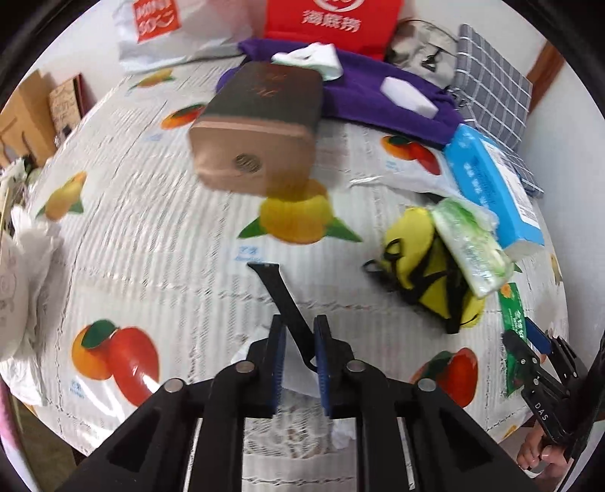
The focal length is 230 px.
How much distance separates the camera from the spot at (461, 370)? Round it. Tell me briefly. In camera coordinates, the spot at (461, 370) has a depth of 6 inches.
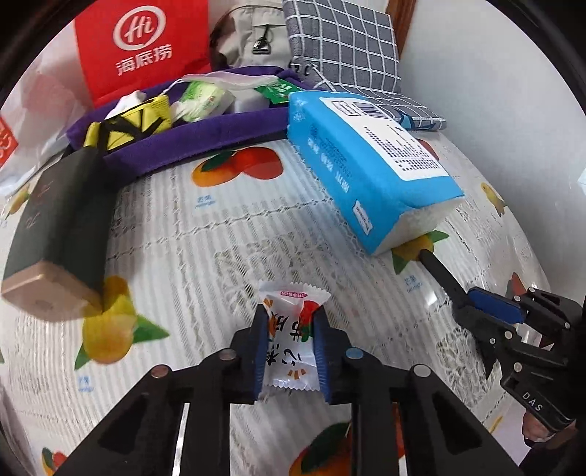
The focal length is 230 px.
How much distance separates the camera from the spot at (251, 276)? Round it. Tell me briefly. In camera coordinates, the spot at (251, 276) has a depth of 6 inches.
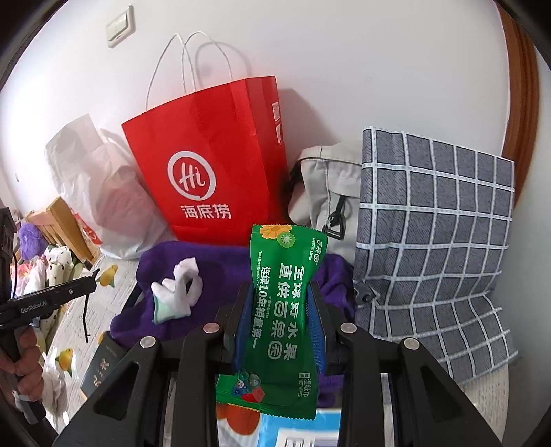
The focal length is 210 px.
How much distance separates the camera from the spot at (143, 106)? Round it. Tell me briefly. In camera coordinates, the spot at (143, 106) has a depth of 13 inches.
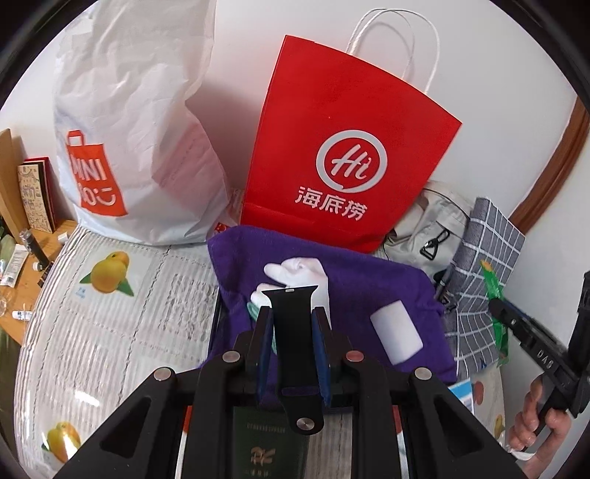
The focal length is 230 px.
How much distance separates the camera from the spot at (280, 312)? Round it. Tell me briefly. In camera coordinates, the spot at (280, 312) has a depth of 5 inches.
